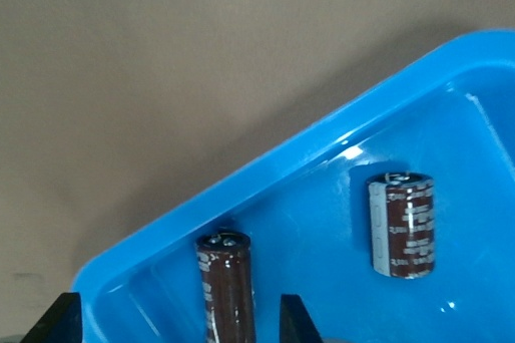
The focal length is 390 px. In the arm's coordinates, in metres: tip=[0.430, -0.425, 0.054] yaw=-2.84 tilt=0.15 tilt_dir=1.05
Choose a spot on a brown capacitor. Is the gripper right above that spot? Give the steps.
Brown capacitor: pixel (226, 293)
Spot straight below the gripper: (198, 259)
Error right in the picture ≈ 0.017 m
Error up in the picture ≈ -0.005 m
Picture right, in the arm's axes = (cos(yaw), sin(yaw)) = (cos(-2.84), sin(-2.84)) = (-0.955, -0.297)
Picture up, in the arm's axes = (-sin(yaw), cos(yaw)) = (0.297, -0.955)
Move = error right × picture right + error up × picture up = 0.017 × (-0.955, -0.297) + (-0.005) × (0.297, -0.955) = (-0.018, 0.000) m
New position = tip + move = (0.430, -0.425) + (-0.018, 0.000) = (0.412, -0.425) m
Length of the move = √((-0.018)² + 0.000²) = 0.018 m
Lined up (within 0.02 m)? 0.018 < 0.02, so yes
